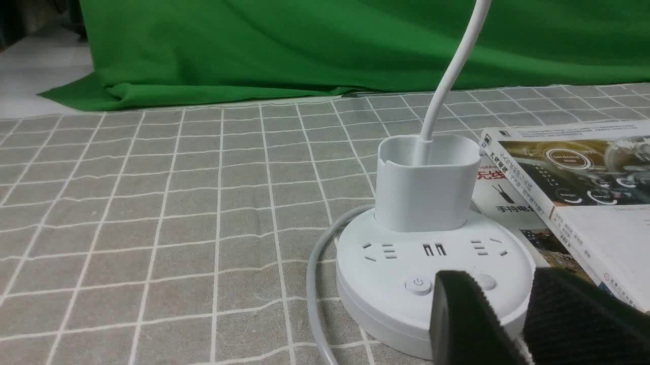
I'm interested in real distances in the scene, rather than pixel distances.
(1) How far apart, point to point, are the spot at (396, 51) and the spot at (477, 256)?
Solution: 37.0 centimeters.
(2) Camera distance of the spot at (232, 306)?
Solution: 31.1 centimeters.
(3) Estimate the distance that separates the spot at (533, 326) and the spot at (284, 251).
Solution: 25.9 centimeters.
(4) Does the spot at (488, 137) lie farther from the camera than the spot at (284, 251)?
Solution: Yep.
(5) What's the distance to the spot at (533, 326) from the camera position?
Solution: 11.1 centimeters.
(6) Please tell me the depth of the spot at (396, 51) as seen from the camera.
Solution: 60.5 centimeters.
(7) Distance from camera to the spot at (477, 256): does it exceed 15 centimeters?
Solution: Yep.
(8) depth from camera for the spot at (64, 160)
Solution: 47.8 centimeters.
